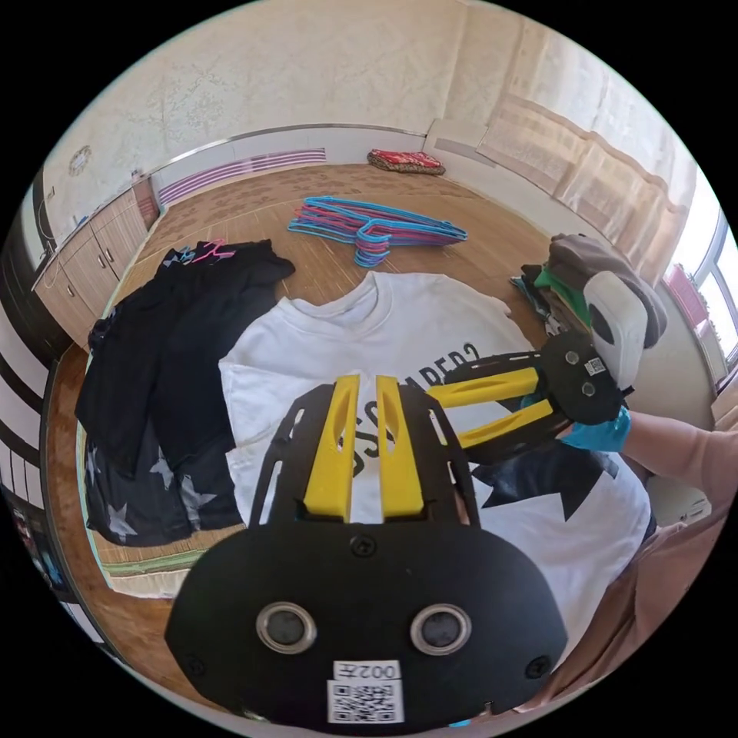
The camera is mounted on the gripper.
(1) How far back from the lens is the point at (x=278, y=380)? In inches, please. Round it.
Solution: Maybe 11 in.
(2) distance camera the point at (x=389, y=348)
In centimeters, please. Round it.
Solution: Its depth is about 35 cm.
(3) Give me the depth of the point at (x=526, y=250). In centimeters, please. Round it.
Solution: Depth: 74 cm.
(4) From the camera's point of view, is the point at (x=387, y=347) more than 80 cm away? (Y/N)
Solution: N
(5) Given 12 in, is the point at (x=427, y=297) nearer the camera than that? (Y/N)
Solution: N
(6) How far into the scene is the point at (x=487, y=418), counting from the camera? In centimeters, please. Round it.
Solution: About 30 cm.
